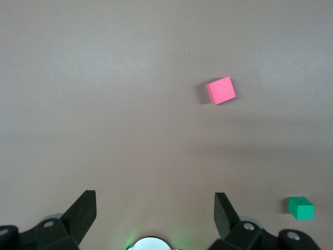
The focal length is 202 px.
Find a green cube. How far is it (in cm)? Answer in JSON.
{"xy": [301, 208], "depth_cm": 61.4}
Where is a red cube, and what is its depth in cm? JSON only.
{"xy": [220, 90], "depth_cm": 55.0}
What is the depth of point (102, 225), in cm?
71.4
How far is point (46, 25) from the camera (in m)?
0.59
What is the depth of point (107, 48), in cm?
59.6
